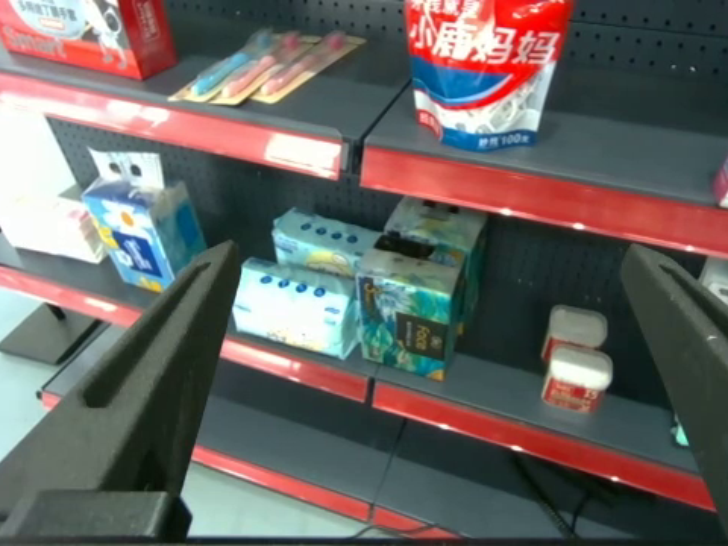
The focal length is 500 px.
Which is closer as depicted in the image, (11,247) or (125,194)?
(125,194)

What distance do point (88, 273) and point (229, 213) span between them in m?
0.292

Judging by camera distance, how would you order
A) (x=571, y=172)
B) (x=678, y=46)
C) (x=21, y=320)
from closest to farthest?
(x=571, y=172), (x=678, y=46), (x=21, y=320)

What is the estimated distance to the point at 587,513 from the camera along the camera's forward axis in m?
1.013

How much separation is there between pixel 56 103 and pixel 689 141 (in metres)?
0.730

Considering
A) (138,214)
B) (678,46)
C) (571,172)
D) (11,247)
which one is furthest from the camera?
(11,247)

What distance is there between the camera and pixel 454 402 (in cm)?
76.4

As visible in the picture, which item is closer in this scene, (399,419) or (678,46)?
(678,46)

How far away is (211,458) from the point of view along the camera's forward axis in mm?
1262

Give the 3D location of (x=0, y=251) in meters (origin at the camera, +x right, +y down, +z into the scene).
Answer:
(-0.742, -0.044, 1.056)

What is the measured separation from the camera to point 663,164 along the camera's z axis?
45.0 cm

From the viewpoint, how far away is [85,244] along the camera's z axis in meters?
0.995

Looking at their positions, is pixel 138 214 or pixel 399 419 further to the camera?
pixel 399 419

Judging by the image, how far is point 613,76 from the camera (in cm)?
60.6

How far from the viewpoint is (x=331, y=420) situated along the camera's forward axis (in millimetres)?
1276

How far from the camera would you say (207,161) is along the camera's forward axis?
100.8 cm

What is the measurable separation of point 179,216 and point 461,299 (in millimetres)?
526

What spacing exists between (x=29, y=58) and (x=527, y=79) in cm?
64.4

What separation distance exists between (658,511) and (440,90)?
1033mm

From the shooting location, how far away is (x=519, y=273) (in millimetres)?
862

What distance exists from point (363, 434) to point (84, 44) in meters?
0.977

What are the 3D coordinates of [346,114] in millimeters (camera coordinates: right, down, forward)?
(-18, -171, 540)

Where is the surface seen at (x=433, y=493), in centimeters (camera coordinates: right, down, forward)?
(15.5, 49.6, 109.2)
